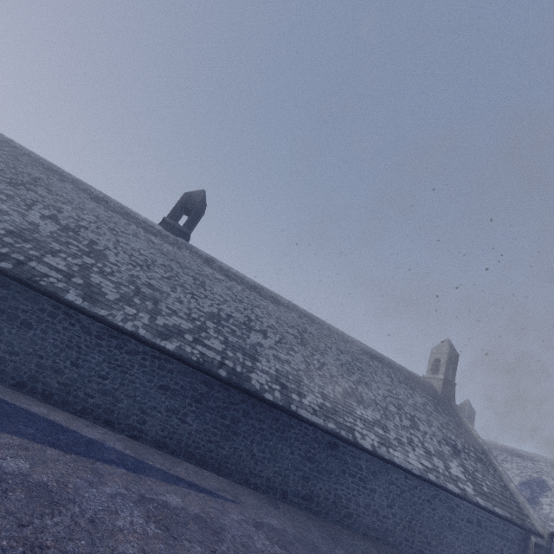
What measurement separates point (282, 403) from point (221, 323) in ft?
14.7

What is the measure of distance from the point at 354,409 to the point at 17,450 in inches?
473

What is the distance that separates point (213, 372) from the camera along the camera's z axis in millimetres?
10133

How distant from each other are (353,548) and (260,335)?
27.4 feet

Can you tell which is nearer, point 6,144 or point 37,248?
point 37,248

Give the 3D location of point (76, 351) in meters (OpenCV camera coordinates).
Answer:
(-6.56, 2.42, 9.06)

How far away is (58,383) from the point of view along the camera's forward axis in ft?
28.5

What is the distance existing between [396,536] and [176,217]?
19.5m

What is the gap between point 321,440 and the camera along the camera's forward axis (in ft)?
36.4

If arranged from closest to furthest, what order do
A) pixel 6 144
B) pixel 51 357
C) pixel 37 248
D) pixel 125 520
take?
pixel 125 520, pixel 51 357, pixel 37 248, pixel 6 144

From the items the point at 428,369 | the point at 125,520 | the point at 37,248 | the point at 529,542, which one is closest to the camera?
the point at 125,520

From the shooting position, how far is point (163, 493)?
21.7 feet

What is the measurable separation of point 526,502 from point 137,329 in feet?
69.6

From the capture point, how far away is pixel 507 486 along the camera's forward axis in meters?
15.3

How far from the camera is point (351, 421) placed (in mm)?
12375

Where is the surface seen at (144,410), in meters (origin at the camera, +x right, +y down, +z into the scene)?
(-4.43, 4.49, 9.30)

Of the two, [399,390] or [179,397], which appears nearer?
[179,397]

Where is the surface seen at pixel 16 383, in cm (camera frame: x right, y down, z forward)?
(-786, 320, 837)

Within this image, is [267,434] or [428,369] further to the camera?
[428,369]

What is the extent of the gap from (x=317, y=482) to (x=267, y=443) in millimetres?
2552

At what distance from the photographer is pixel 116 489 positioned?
5875mm

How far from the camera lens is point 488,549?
1248cm

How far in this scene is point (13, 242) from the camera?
32.3 ft
